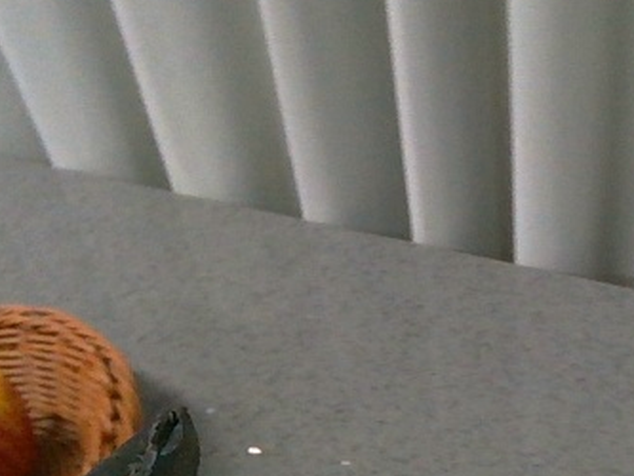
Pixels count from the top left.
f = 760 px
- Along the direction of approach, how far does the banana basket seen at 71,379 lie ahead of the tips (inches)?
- 9.7 inches forward.
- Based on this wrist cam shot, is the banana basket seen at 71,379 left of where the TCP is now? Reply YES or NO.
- YES
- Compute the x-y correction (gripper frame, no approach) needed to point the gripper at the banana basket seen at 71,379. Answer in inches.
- 7.9 inches left / 7.8 inches down.
